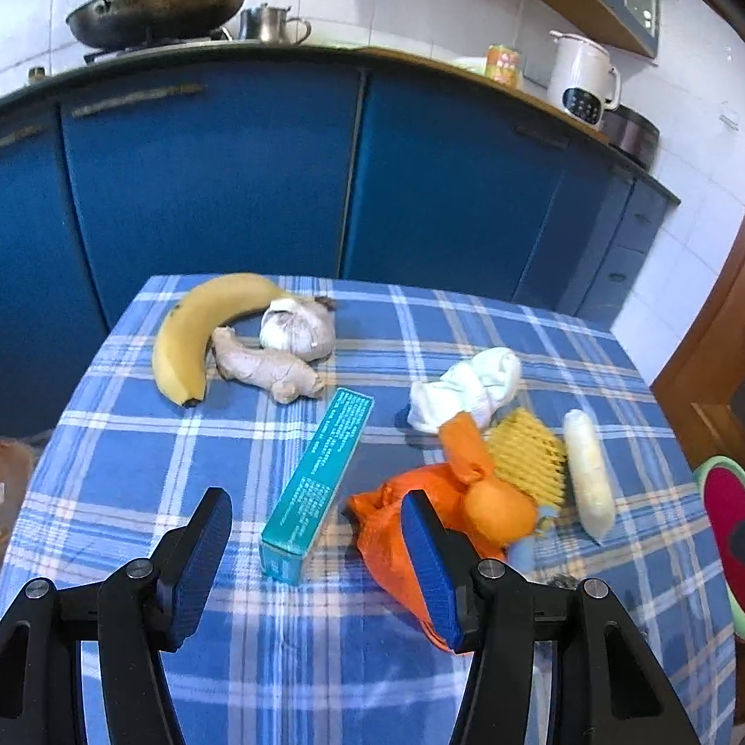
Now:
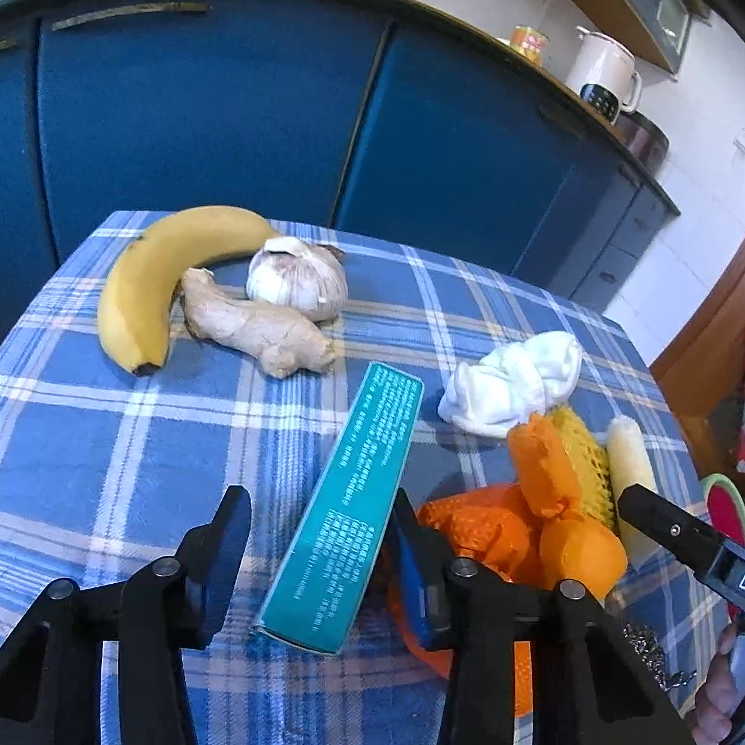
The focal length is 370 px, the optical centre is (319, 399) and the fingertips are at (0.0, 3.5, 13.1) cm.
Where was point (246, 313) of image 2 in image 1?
[258, 358]
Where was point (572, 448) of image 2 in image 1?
[521, 439]
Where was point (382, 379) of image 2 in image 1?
[344, 399]
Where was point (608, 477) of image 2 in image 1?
[564, 464]
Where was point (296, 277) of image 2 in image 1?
[294, 329]
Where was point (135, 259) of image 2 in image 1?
[176, 322]
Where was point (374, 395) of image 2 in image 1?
[337, 410]
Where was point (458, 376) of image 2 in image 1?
[412, 392]
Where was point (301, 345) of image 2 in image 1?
[298, 379]
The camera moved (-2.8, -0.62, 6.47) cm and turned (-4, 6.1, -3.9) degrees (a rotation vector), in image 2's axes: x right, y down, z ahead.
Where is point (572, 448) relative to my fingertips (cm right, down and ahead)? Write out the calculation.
Match in image 1: (521, 439)
Lens distortion: too large to triangulate
Depth by eye ≈ 15.9 cm
Right of the camera ≈ 13.2 cm
Down from the camera ≈ 2.5 cm
Offset = (right, down, depth) - fingertips = (13.2, 2.5, 15.9) - (0.0, 3.5, 13.1) = (13.2, -1.0, 2.8) cm
Between the fingers? no
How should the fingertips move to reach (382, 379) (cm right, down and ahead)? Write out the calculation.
Match in image 1: (344, 399)
Lens distortion: small
Without the rotation = (344, 399) rotated by (4, -6.1, 3.9) degrees = (305, 374)
Disparity in x = 305 - 382 = -77 px
Pixels from centre = 305 - 319 = -14 px
Depth = (focal length * move right - pixels from centre * move ahead) / disparity = (370 * (-2.8) - (-14) * 6.47) / (-77) = (-1036 - (-90.58)) / (-77) = -945.42 / (-77) = 12.3 cm
Right of the camera = (x - centre x) * depth / focal length = (382 - 319) * 12.3 / 370 = 2.1 cm
Down from the camera = (y - centre y) * depth / focal length = (379 - 399) * 12.3 / 370 = -0.7 cm
Offset = (right, down, depth) - fingertips = (2.1, -0.7, 12.3) - (0.0, 3.5, 13.1) = (2.1, -4.2, -0.8) cm
Between the fingers? no
